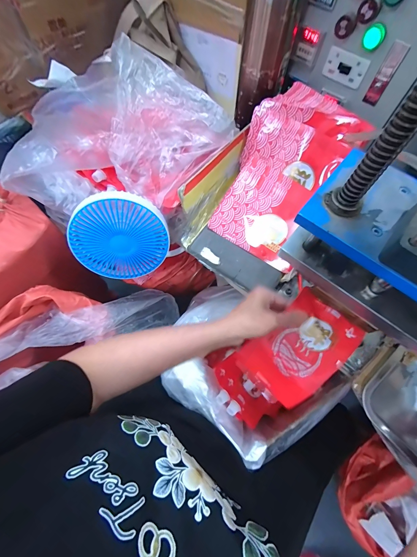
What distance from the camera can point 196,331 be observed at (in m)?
0.317

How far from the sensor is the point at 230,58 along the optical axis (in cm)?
53.6

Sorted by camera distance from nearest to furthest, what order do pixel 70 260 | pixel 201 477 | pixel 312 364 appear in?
pixel 201 477 → pixel 312 364 → pixel 70 260

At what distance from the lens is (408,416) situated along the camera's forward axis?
38.4cm

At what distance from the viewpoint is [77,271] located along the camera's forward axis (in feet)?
2.158

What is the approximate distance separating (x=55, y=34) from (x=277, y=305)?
819 millimetres

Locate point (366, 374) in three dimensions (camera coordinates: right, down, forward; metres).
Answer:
(0.252, 0.152, 0.390)

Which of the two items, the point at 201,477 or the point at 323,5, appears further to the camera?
the point at 323,5

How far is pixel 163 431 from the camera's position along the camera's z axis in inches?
10.03

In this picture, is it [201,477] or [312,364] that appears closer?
[201,477]

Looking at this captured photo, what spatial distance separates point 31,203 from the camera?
49.2 centimetres

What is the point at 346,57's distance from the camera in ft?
1.417

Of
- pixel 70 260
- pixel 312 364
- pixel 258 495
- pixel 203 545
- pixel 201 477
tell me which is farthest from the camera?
pixel 70 260

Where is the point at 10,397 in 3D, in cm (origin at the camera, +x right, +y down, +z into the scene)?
(-20.1, 12.0, 24.9)

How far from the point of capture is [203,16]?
0.500m

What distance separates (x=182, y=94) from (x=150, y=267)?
0.312 m

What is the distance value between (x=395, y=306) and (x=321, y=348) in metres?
0.111

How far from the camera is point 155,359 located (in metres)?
0.318

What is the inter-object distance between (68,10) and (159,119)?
0.431 m

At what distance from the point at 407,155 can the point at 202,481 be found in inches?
14.78

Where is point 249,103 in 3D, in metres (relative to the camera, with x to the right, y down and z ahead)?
(0.084, -0.360, 0.506)

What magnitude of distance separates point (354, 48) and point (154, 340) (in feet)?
1.895

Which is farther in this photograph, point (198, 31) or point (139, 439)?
point (198, 31)
